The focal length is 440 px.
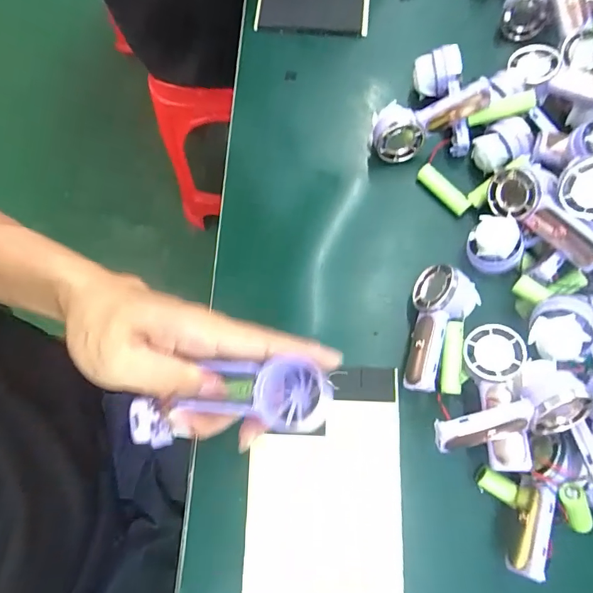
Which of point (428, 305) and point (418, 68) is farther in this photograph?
point (418, 68)

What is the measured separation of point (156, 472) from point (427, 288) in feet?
0.995

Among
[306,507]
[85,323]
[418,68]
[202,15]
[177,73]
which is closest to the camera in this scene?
[85,323]

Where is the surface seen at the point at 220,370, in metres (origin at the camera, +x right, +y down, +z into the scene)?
(-0.045, 0.043, 0.257)

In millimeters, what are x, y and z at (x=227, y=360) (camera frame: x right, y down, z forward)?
(-40, 37, 255)

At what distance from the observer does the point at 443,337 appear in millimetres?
303

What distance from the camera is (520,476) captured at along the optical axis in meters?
0.291

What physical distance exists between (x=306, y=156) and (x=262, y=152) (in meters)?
0.045

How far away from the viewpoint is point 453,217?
1.203 ft

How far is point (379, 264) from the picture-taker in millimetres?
354

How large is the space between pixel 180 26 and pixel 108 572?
0.785 meters

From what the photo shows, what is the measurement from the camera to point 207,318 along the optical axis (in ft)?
0.838

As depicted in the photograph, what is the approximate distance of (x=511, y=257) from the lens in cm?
32.3

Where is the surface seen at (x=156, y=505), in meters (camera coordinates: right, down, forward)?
(-0.135, 0.201, 0.420)

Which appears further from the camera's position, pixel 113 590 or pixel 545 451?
pixel 113 590

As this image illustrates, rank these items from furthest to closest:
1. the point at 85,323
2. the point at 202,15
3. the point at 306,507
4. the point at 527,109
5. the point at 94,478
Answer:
the point at 202,15 > the point at 94,478 > the point at 527,109 > the point at 306,507 > the point at 85,323

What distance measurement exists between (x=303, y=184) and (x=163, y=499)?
32.4 centimetres

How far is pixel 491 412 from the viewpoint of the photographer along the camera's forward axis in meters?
0.256

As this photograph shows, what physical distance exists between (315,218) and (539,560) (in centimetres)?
27.7

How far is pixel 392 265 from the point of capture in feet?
1.160

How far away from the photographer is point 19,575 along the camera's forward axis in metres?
0.303

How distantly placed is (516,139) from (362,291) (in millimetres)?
170

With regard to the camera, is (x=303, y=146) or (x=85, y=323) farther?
(x=303, y=146)
